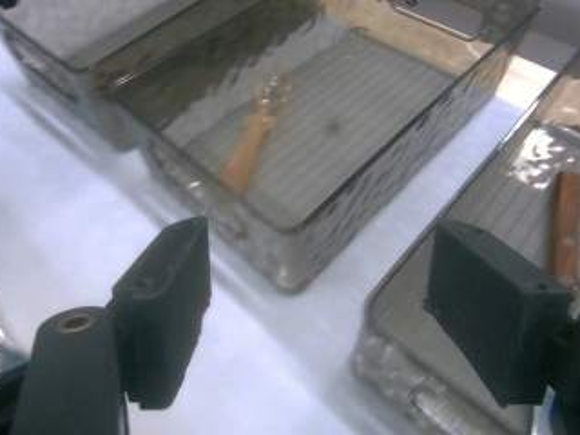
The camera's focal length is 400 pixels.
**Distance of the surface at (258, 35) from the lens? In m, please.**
0.300 m

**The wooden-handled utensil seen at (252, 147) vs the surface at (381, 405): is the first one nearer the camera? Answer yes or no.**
no

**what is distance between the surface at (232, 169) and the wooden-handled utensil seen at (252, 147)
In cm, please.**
2.5 cm

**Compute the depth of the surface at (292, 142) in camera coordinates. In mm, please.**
306 mm

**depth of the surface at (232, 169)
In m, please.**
0.282 m

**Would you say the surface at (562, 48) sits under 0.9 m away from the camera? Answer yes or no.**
no

